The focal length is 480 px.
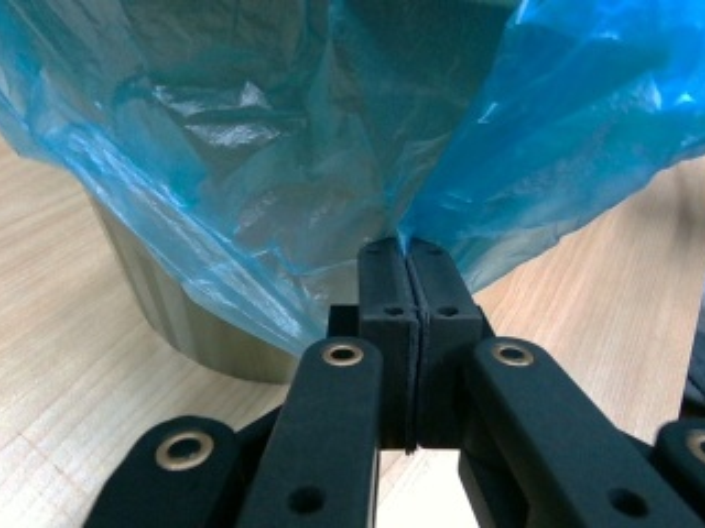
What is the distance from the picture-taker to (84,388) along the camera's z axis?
8.12 inches

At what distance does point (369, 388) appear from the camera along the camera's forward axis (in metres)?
0.067

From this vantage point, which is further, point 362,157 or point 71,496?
point 71,496

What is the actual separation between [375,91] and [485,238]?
0.043m

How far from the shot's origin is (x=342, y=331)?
0.090 m

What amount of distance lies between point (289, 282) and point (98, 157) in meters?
0.059

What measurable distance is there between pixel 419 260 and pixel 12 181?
26.1 cm

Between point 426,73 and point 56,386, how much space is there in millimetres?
200

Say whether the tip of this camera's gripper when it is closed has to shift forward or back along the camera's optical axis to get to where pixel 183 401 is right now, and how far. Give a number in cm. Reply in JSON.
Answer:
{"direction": "forward", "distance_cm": 9.8}

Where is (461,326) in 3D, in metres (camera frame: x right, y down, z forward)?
(0.018, 0.011, 0.080)

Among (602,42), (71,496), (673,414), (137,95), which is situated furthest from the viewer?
(673,414)

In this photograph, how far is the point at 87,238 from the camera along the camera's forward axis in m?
0.251

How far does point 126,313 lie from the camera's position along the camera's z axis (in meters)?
0.231

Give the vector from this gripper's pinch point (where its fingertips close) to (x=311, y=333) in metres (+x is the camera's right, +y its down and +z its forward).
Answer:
(-0.024, 0.016, 0.049)

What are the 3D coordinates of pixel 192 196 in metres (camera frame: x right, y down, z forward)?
(-0.038, -0.016, 0.115)

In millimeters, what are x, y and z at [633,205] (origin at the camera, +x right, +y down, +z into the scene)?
(221, -46, 372)

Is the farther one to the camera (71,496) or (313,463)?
(71,496)

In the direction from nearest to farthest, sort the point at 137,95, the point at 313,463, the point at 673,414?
the point at 313,463 → the point at 137,95 → the point at 673,414

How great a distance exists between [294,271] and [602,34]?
92mm

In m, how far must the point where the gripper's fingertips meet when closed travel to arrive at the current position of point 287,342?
0.066

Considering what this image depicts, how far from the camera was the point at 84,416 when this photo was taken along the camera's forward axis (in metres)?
0.199

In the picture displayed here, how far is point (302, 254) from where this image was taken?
0.128 meters

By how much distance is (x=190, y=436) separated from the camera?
0.061 m

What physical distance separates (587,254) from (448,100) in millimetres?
269

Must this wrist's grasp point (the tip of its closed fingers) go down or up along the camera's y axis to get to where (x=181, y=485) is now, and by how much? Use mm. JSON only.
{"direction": "down", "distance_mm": 17}

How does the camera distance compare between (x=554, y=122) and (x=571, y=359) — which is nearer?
(x=554, y=122)

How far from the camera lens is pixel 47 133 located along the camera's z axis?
124 mm
